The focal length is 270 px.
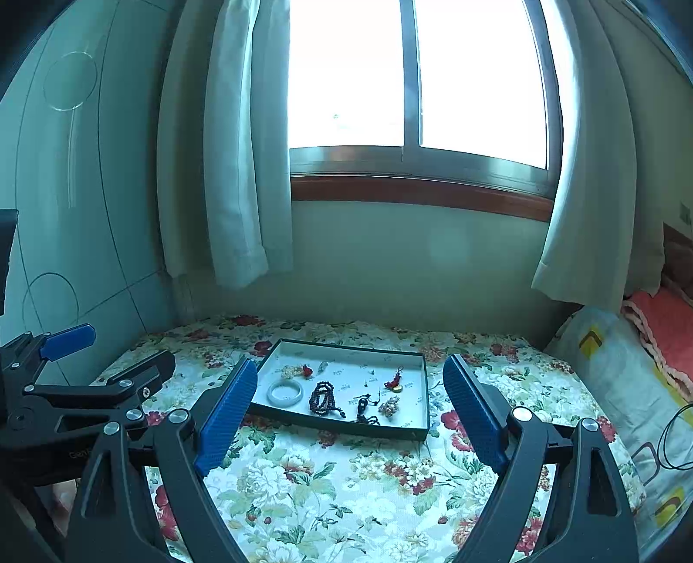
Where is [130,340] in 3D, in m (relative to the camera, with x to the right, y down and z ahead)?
(-0.690, 0.181, 0.628)

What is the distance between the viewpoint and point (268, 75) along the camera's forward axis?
20.29 inches

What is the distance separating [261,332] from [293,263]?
0.22m

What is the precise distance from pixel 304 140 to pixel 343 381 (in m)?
0.75

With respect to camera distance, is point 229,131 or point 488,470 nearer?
point 488,470

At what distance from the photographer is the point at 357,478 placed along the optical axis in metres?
0.30

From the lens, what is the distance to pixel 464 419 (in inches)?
3.51

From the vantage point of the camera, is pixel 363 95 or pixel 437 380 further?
pixel 363 95

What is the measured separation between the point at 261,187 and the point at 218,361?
0.43 metres

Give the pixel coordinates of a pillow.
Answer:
(616, 377)

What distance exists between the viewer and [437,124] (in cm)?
70.9

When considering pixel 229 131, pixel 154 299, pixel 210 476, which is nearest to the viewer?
pixel 210 476

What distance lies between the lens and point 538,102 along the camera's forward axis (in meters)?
0.59

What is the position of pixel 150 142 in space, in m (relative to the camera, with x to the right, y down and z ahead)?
(-0.655, -0.472, 0.623)

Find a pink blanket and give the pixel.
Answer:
(664, 325)

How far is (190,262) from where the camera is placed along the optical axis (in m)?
0.72

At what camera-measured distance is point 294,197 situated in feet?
2.37

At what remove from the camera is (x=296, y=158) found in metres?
0.82

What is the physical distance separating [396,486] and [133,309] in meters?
0.86
